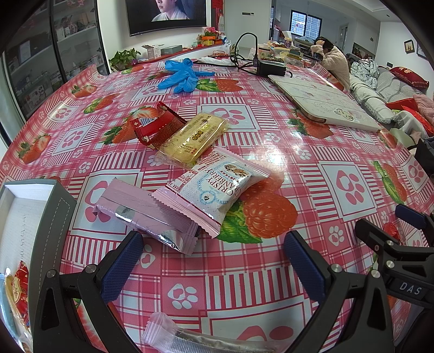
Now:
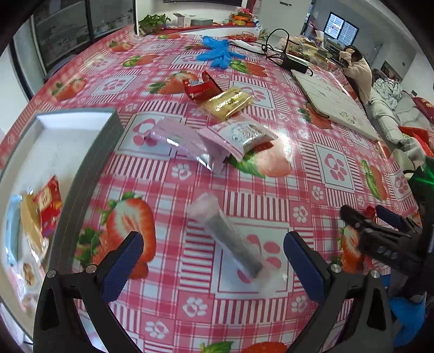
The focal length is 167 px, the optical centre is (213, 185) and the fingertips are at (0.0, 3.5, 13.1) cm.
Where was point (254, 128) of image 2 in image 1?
[233, 171]
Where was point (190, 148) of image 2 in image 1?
[146, 224]
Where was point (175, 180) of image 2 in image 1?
[136, 270]
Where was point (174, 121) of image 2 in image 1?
[127, 181]
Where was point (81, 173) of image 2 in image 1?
[35, 263]
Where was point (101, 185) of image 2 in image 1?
[63, 273]
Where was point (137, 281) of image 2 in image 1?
out of view
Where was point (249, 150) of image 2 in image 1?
[231, 205]
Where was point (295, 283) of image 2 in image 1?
out of view
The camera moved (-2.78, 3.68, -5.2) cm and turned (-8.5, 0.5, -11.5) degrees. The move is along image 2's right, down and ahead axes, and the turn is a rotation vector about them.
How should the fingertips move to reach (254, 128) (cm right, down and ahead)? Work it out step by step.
Match in image 1: (233, 171)
Lens distortion: too large to triangulate
Depth by eye ≈ 17.3 cm
Right of the camera ≈ 4.6 cm
Down from the camera ≈ -6.3 cm
Offset = (right, down, depth) - fingertips = (4.6, -6.3, 17.3) - (0.0, 3.5, 13.1) = (4.6, -9.8, 4.2) cm
Between the fingers? no
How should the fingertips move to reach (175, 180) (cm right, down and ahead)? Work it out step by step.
Match in image 1: (136, 270)
Lens distortion: too large to triangulate
Depth by eye ≈ 15.5 cm
Right of the camera = (x - centre x) * depth / focal length = (175 - 213) * 15.5 / 167 = -3.5 cm
Down from the camera = (y - centre y) * depth / focal length = (180 - 185) * 15.5 / 167 = -0.5 cm
Offset = (right, down, depth) - fingertips = (-3.5, -0.5, 15.5) - (0.0, 3.5, 13.1) = (-3.5, -4.0, 2.4) cm
Between the fingers? no
